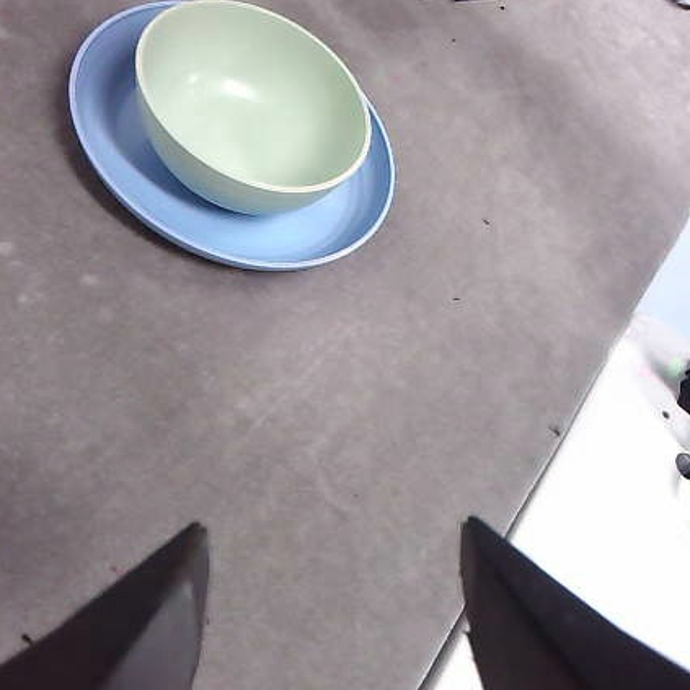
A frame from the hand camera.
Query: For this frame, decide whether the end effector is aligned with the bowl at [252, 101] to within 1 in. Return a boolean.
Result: False
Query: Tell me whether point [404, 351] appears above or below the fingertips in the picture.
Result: Above
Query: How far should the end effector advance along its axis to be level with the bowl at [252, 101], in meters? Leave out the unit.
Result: 0.414
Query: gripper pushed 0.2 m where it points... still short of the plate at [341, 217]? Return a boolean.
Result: True
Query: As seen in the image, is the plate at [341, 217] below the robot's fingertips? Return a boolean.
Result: False
